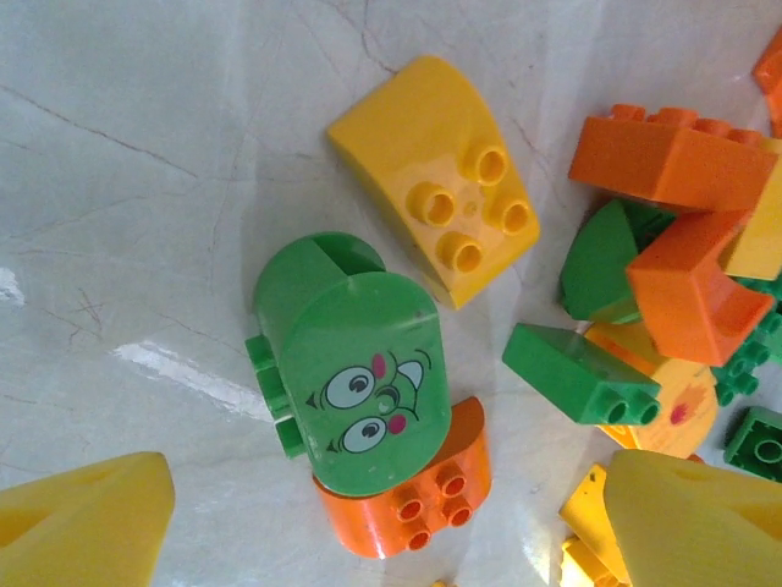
**Which is nearer to bumping into the bottom border of the picture: the yellow block at pixel column 422, row 141 or the green block at pixel column 599, row 390?**
the green block

**Sorting detections by x descending, would the green block at pixel column 599, row 390 come before or after an object sitting exactly at the image centre?**
before

**Which way should a virtual pan shift the view, right or left, so that the green block at pixel column 599, row 390 drifts toward the edge?**
left

